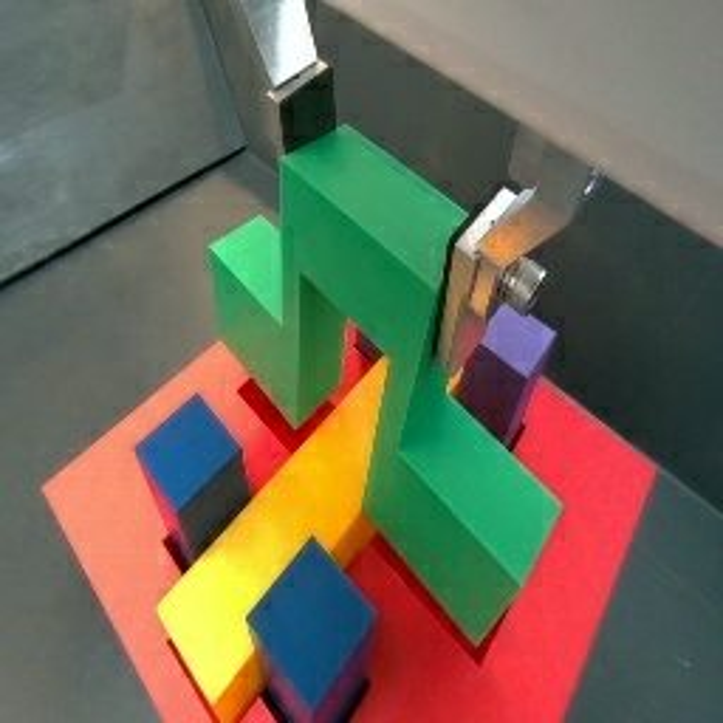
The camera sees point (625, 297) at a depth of 29.3 centimetres.
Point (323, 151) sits 13.9 centimetres from the camera.
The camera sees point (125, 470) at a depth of 22.7 centimetres.
